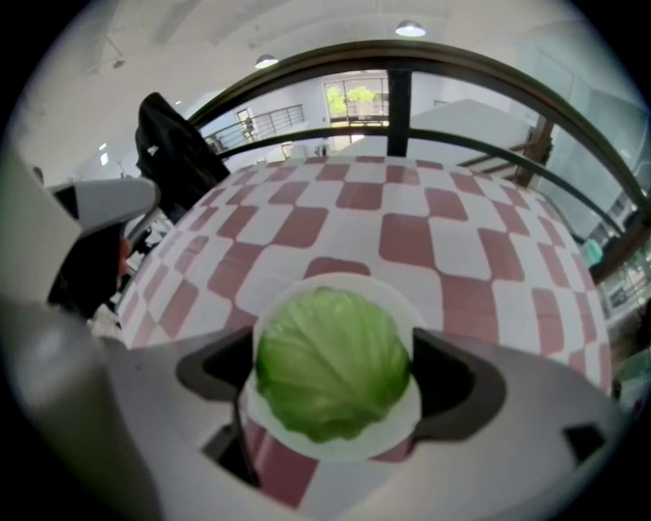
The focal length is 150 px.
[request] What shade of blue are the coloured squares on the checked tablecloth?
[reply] They aren't blue; they're dull red
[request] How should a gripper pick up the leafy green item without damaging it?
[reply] Grip it gently around the sides
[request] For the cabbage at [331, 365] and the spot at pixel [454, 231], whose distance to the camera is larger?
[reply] The spot at pixel [454, 231]
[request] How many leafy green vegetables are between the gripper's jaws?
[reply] There is one leafy green vegetable.
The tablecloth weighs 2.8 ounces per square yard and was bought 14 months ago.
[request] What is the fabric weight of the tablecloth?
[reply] The tablecloth weighs 2.8 ounces per square yard.
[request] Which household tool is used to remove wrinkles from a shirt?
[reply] An iron
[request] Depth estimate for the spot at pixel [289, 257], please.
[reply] About 0.182 meters
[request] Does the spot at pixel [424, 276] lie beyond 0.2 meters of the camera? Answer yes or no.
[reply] No
